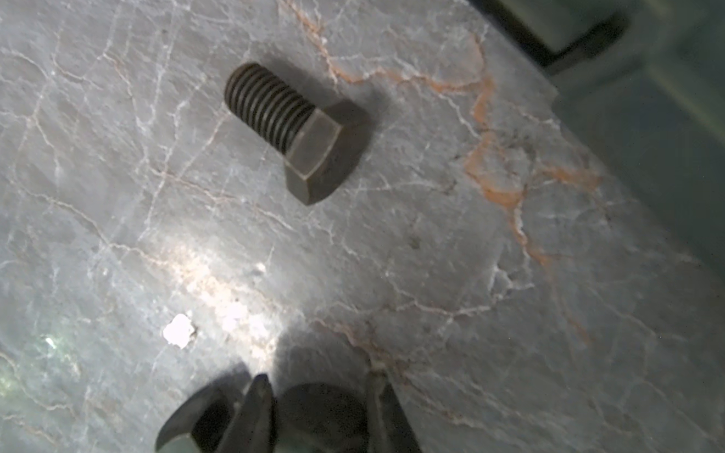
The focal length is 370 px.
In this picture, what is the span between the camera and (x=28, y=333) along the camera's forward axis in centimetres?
10.4

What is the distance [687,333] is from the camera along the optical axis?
0.097 meters

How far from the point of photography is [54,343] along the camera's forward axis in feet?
0.341

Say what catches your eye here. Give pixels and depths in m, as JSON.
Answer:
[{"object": "dark hex bolt", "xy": [321, 429], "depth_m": 0.085}]

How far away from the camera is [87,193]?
9.8 cm

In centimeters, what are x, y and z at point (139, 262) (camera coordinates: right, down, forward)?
(-6.4, 1.0, 10.0)

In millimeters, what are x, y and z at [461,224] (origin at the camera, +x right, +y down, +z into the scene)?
(24, -1, 96)

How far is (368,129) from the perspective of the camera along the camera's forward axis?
0.093 meters

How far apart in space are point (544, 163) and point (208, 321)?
94 millimetres

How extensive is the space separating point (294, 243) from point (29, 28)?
0.325 ft

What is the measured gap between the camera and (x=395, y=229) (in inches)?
3.80

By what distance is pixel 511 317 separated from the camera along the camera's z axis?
9.8cm

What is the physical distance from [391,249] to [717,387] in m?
0.077

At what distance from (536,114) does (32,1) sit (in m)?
0.142

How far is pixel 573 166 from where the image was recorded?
93 millimetres
